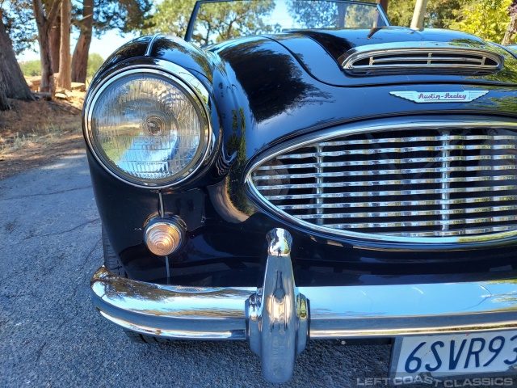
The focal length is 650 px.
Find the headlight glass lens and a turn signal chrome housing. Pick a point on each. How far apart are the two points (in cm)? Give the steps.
Headlight glass lens: at (149, 128), depth ≈ 97.5 cm
Turn signal chrome housing: at (164, 235), depth ≈ 99.5 cm
Offset in the image plane ≈ 16.4 cm
Depth offset = 99.5 - 97.5 = 2.0 cm
Total distance = sqrt(offset in the image plane^2 + depth offset^2) = sqrt(16.4^2 + 2.0^2) = 16.5 cm
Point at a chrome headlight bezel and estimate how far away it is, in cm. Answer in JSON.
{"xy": [177, 82], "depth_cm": 95.8}
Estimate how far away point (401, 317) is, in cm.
91.0
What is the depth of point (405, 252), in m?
1.015
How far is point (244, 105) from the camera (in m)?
1.043
